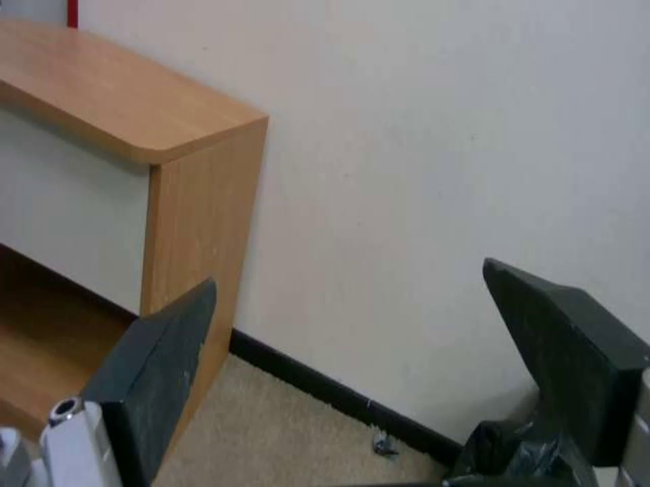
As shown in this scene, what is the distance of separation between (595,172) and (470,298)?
10.83 inches

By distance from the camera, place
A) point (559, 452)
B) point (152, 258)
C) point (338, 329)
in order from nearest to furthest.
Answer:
point (152, 258) → point (559, 452) → point (338, 329)

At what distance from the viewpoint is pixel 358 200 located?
2.222 feet

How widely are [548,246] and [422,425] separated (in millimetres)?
427

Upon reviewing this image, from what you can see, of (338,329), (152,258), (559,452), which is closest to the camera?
(152,258)

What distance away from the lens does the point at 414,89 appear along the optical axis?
0.60 meters

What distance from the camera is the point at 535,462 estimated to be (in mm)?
582

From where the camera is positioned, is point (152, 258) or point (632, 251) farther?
point (632, 251)

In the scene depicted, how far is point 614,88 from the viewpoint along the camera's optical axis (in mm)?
537

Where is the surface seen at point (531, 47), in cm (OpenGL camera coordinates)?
(34.3, 24.8, -54.2)

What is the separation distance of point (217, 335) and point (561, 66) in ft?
2.40

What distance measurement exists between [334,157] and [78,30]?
0.55 m

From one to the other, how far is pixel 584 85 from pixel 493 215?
210 millimetres

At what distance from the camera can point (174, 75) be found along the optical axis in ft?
2.08

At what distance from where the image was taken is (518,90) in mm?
564

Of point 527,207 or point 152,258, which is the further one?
point 527,207

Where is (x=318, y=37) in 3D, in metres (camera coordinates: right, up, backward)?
(-0.011, 0.286, -0.600)

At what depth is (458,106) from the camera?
0.59 meters

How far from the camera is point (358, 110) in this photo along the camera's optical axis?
62.5 cm

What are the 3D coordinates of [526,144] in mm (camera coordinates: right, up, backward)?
(362, 137, -586)

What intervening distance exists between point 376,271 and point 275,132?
0.30 meters

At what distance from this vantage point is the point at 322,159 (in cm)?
66.5
